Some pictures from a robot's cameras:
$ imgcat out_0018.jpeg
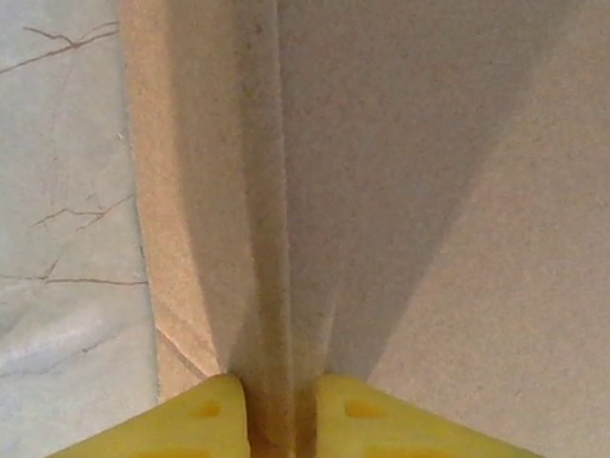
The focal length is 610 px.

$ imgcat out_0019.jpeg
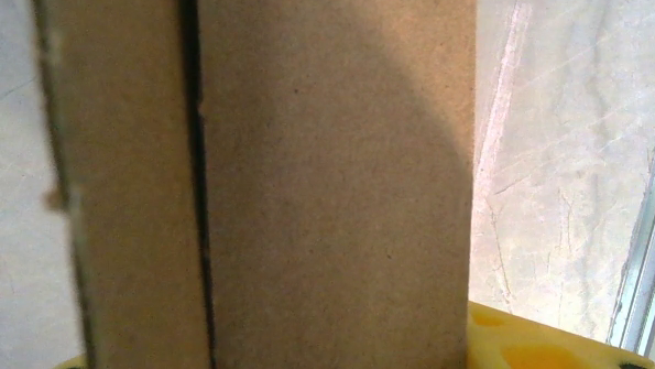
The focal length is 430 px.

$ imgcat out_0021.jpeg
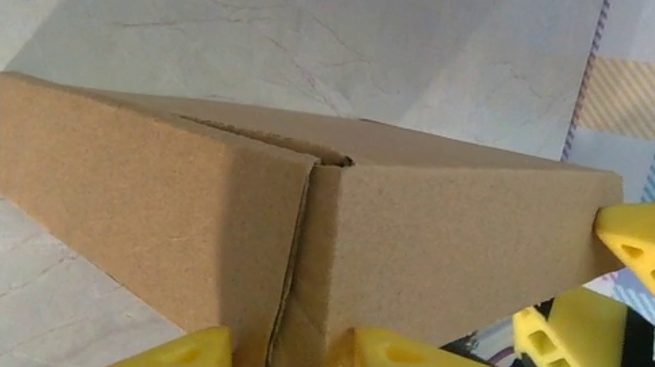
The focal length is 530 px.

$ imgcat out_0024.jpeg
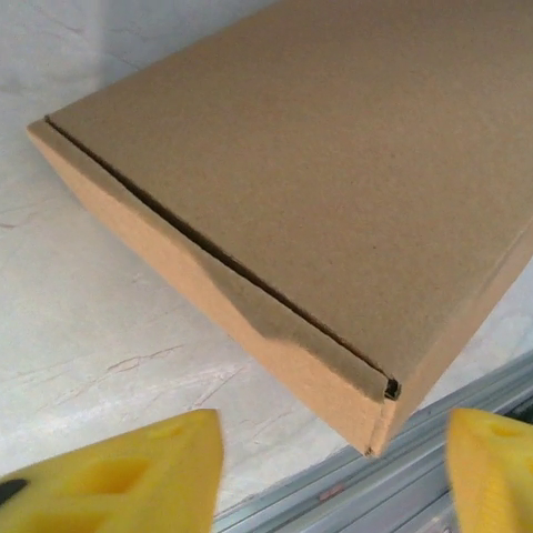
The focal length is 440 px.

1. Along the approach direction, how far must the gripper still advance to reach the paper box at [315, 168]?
0.055 metres
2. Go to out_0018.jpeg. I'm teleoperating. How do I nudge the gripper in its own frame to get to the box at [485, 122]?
0.035 metres right, 0.037 metres up, 0.029 metres forward
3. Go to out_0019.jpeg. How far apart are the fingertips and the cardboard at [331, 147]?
0.049 metres
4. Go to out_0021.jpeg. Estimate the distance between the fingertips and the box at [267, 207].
0.026 metres
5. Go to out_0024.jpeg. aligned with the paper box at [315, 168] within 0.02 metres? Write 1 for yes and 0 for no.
0
